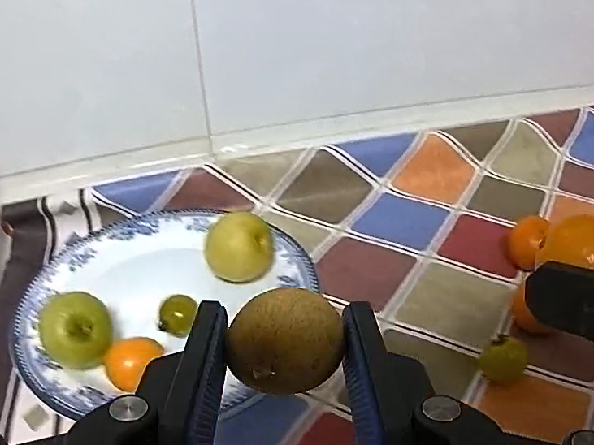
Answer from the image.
Report the depth value at the blue-rimmed plate at x=137, y=261.
The blue-rimmed plate at x=137, y=261 has a depth from the camera of 15.2 inches.
Does the width of the brown fruit at x=287, y=339 exceed 2 inches? Return a boolean.
False
How far is the brown fruit at x=287, y=339 from me, looking through this camera?
The brown fruit at x=287, y=339 is at a depth of 4.2 inches.
